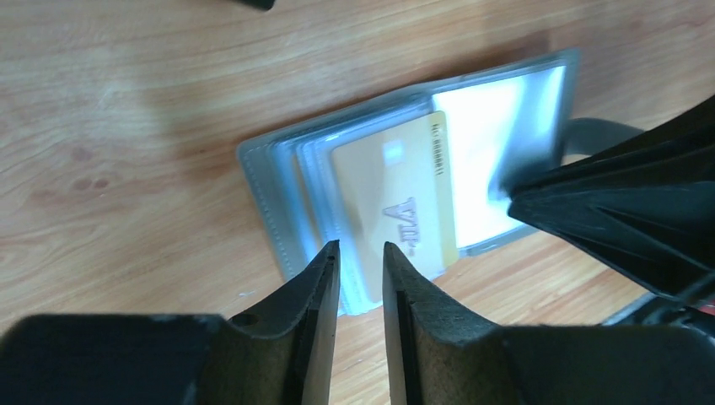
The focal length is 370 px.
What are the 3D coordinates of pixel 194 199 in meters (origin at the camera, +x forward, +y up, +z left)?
(0.142, 0.003, 0.066)

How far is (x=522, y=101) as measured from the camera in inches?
6.71

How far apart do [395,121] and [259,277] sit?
9.3 centimetres

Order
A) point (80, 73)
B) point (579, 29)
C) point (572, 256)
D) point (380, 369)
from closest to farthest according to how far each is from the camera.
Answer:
1. point (80, 73)
2. point (579, 29)
3. point (380, 369)
4. point (572, 256)

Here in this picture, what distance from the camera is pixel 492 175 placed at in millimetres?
185

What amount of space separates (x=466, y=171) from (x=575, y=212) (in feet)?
0.171

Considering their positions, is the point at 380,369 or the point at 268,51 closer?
the point at 268,51

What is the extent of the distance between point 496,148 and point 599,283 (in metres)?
0.212

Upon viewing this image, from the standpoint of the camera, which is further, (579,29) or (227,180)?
(579,29)

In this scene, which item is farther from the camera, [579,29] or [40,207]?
[579,29]

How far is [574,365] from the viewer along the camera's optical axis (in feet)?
0.101

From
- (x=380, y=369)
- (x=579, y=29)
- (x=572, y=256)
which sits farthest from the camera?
(x=572, y=256)

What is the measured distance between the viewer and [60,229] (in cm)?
12.7

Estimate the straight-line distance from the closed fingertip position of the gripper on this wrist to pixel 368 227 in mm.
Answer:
15

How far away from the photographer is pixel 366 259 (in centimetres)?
16.9

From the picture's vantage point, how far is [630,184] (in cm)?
14.5

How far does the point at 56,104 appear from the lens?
11.3 centimetres

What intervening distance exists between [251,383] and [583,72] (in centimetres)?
23.1

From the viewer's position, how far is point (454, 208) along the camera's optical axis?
0.182 metres

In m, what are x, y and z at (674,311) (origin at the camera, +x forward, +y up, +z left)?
(0.372, -0.109, -0.321)

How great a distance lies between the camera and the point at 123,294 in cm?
14.5

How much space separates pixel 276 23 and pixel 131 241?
0.323ft

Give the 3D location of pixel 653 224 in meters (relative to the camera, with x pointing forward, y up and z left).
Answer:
(0.152, -0.008, -0.122)

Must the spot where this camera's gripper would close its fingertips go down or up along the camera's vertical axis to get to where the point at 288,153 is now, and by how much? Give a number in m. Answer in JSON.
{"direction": "up", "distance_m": 0.037}

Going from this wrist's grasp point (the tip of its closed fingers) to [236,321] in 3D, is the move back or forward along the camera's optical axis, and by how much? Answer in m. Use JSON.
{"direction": "back", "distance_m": 0.078}

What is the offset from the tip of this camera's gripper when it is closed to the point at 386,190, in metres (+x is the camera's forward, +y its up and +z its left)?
(0.008, 0.024, -0.011)
